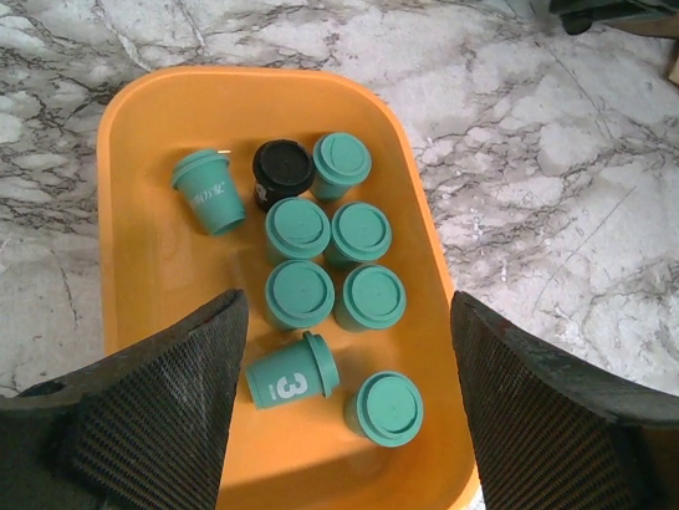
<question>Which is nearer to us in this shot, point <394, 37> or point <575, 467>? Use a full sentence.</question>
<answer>Looking at point <394, 37> and point <575, 467>, the camera sits closer to point <575, 467>.</answer>
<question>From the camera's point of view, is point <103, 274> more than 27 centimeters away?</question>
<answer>No.</answer>
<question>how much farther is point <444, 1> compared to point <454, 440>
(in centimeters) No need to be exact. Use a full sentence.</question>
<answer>The difference in camera distance, point <444, 1> minus point <454, 440>, is 21 centimeters.</answer>
